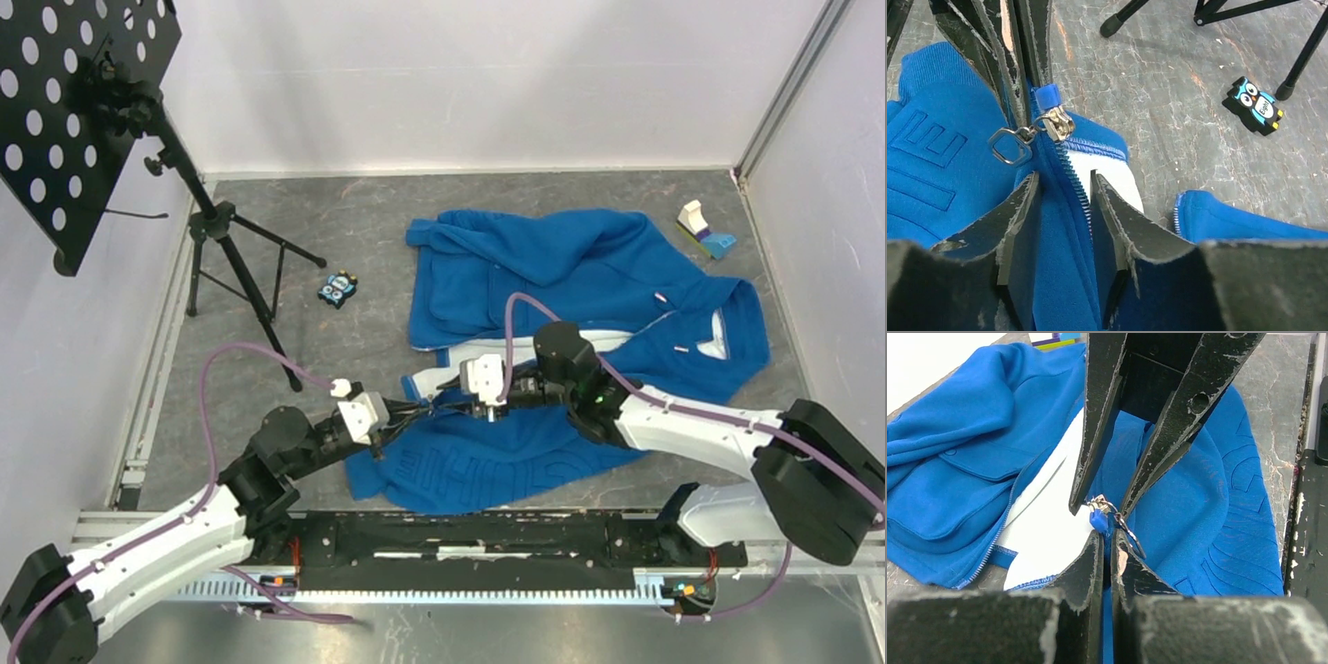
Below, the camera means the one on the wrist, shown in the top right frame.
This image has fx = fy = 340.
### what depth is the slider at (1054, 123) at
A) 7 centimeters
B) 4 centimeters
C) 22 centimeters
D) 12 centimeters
D

